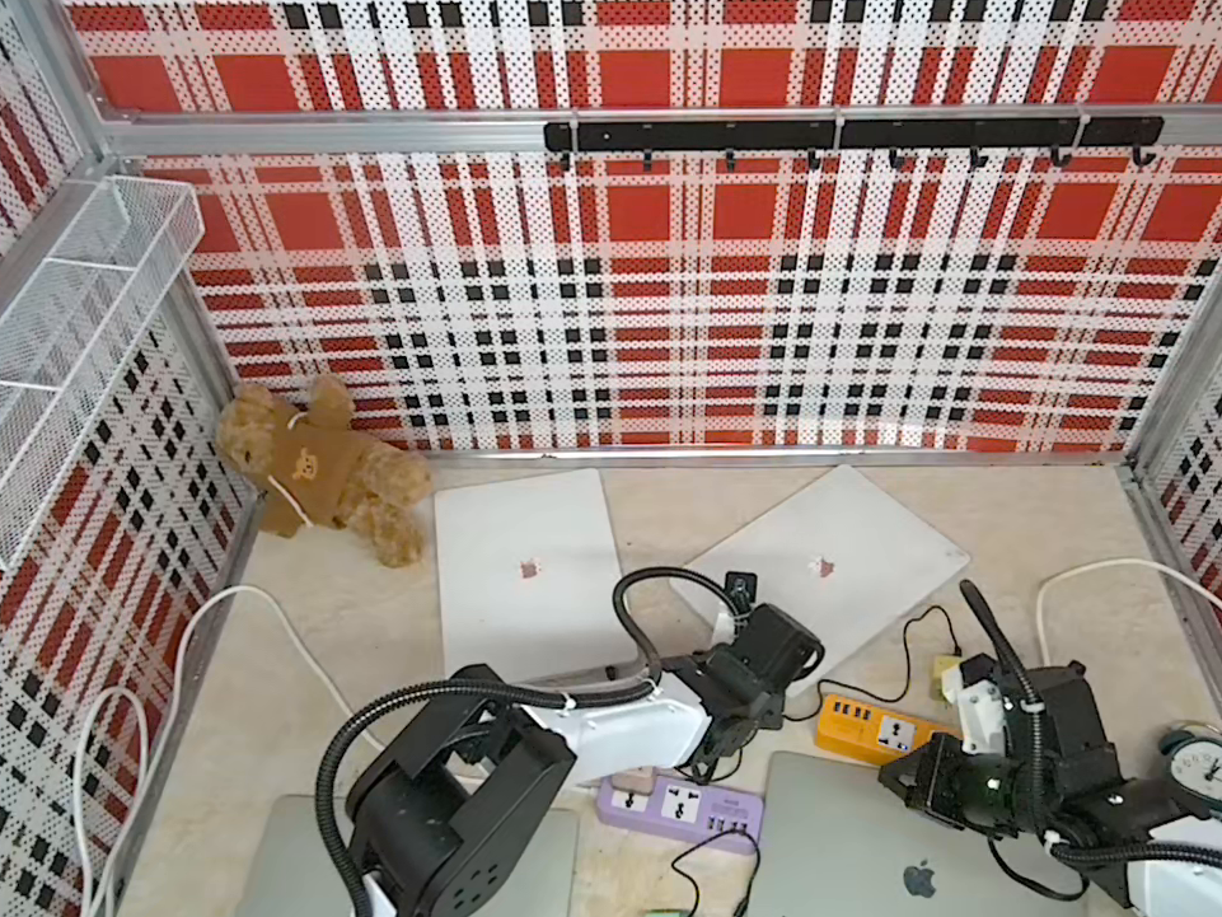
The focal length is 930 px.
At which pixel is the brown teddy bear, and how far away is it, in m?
(310, 462), 1.117 m
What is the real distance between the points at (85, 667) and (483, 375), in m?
0.552
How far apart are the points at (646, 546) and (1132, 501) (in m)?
0.638
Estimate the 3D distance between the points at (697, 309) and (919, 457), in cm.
40.9
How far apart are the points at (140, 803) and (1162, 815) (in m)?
0.948
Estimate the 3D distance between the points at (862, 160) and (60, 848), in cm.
103.4
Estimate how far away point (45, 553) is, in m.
0.855
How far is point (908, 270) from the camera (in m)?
1.080
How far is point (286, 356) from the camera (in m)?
1.150
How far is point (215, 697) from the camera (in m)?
1.014
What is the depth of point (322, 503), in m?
1.122
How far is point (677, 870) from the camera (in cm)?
84.9
